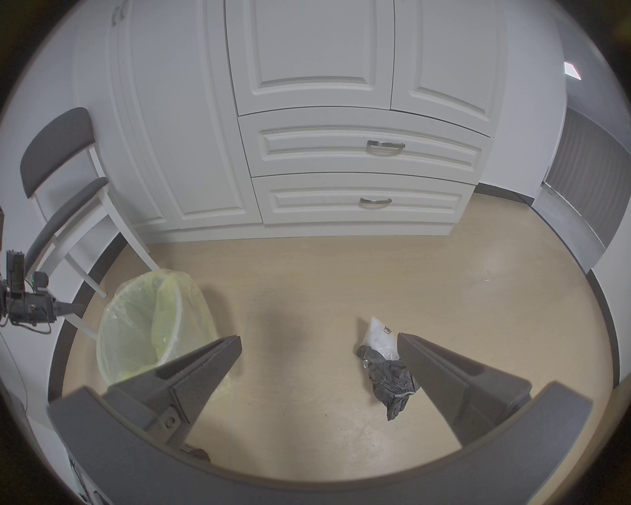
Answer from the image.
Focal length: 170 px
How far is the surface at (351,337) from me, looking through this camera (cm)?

40.4 cm

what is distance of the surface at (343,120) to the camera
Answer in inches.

14.4 in

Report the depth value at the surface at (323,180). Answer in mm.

493 mm

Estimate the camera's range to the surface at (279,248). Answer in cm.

64.2 cm

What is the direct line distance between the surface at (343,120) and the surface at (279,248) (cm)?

47.1 cm

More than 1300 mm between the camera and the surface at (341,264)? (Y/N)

N

